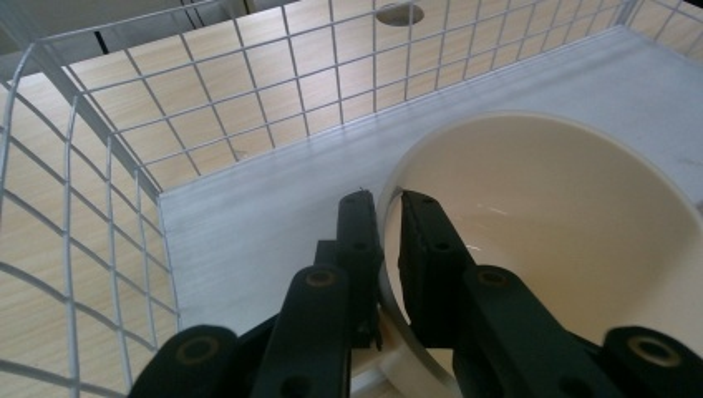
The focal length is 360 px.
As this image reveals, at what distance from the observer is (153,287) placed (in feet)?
0.664

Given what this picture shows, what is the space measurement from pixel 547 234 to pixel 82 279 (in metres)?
0.254

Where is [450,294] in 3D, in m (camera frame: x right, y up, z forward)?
(0.021, -0.021, 0.078)

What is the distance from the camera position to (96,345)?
0.184 m

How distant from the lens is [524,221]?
0.174 metres

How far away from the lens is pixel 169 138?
0.908 ft

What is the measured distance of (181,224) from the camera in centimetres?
20.8

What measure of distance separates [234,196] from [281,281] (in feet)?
0.216

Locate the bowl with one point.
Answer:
[564, 224]

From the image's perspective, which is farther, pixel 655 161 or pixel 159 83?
pixel 159 83

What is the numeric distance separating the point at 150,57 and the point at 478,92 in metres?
0.310

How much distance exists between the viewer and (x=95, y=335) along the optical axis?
0.187m

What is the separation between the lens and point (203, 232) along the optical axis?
0.204 m

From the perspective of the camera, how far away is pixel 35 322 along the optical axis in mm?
193

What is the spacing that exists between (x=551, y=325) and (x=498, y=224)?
12.7 cm

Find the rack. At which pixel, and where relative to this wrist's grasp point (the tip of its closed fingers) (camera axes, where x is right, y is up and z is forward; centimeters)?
[249,224], offset (-6.8, -0.7, 9.2)

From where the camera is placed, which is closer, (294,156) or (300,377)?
(300,377)

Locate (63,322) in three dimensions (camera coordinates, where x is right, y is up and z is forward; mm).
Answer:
(-155, -66, 192)

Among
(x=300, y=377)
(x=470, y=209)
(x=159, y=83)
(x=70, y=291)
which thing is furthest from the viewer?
(x=159, y=83)
